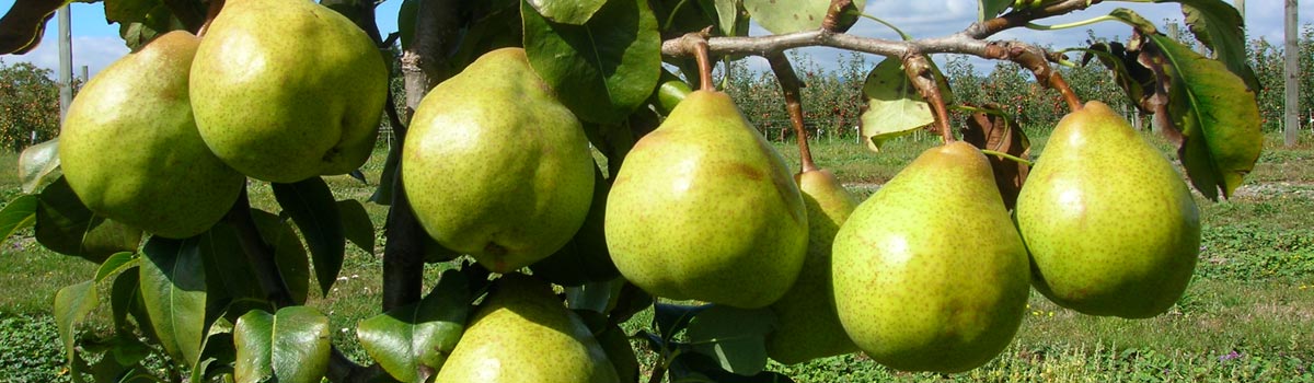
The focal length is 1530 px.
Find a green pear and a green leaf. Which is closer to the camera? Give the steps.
Green pear: pixel (932, 265), depth ≈ 56.1 cm
Green leaf: pixel (1211, 119), depth ≈ 61.8 cm
Depths: 56.1 < 61.8
Closer to the camera: green pear
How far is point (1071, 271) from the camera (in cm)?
57.8
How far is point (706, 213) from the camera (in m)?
0.556
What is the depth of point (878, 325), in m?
0.573
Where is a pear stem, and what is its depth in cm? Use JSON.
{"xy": [793, 105], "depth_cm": 65.5}
